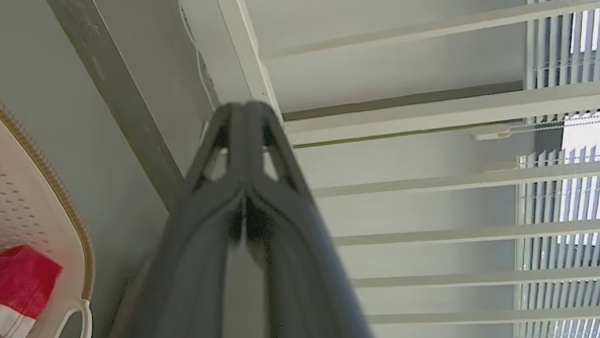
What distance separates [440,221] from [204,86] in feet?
2.194

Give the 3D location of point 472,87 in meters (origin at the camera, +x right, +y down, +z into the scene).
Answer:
(0.395, -0.192, 1.193)

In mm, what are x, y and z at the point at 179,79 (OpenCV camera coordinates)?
(-245, -182, 975)

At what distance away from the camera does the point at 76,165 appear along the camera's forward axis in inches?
28.89

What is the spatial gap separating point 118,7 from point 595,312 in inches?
54.71

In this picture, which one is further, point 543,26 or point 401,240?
point 401,240

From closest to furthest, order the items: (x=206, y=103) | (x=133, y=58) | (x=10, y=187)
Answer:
(x=10, y=187)
(x=133, y=58)
(x=206, y=103)

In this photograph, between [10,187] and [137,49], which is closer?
[10,187]

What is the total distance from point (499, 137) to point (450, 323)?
632 mm

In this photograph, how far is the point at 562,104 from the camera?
0.985 metres

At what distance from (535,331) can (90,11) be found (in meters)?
1.457

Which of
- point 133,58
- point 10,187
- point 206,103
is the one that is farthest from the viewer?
point 206,103

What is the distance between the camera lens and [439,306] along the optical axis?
1.520 metres

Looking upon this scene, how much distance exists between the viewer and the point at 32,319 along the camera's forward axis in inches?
19.02

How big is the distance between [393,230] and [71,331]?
85.8cm

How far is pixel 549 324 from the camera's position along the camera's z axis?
59.78 inches

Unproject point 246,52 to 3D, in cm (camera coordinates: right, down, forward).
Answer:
(-9.7, -21.5, 88.6)

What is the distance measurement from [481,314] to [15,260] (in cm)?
129.5

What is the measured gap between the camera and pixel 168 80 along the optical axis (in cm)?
92.5

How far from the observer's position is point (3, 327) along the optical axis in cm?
46.3

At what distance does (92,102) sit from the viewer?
0.785 metres

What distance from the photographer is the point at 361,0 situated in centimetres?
108.4
